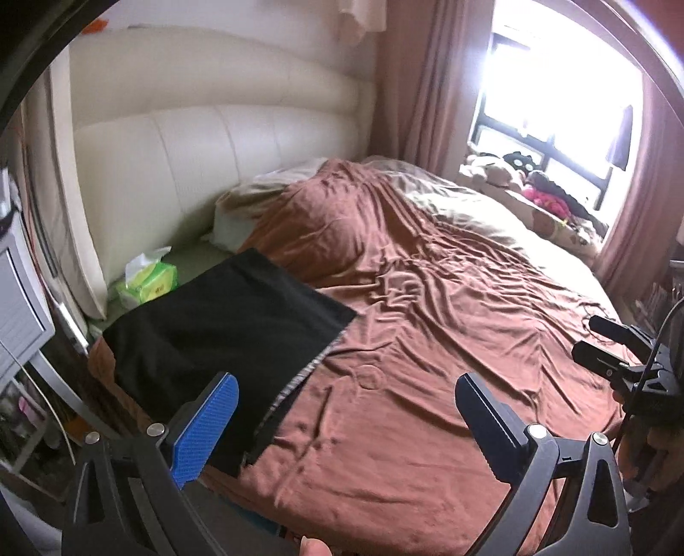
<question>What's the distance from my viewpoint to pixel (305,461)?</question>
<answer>It's 0.287 m away.</answer>
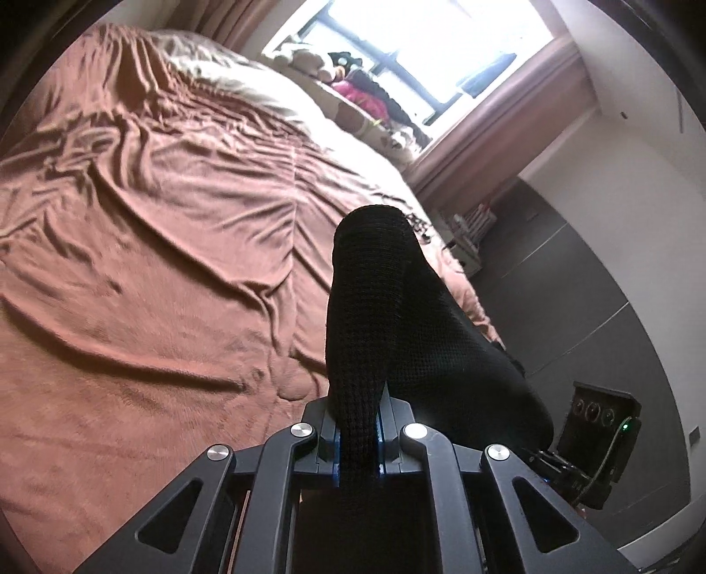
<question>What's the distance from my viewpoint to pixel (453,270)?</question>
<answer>It's 0.930 m away.</answer>
